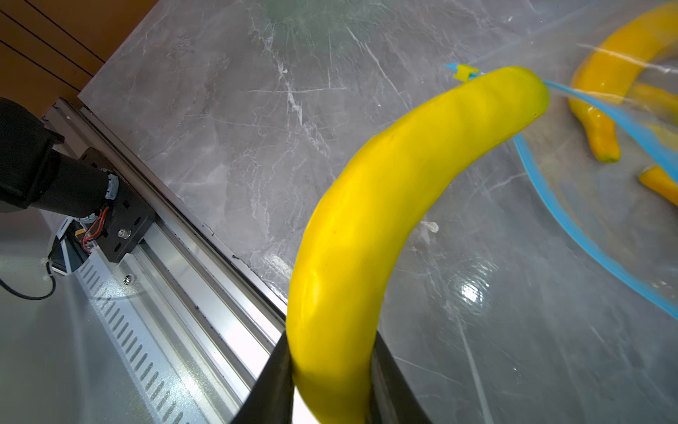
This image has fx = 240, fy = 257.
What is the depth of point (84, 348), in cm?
25.5
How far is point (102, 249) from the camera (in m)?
0.284
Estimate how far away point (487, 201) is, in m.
0.190
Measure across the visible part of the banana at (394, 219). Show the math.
Actual span ~ 15.1 cm
Edges: (297, 387), (478, 76)
Apparent span = sqrt((478 - 297)**2 + (387 - 76)**2) = 360 px
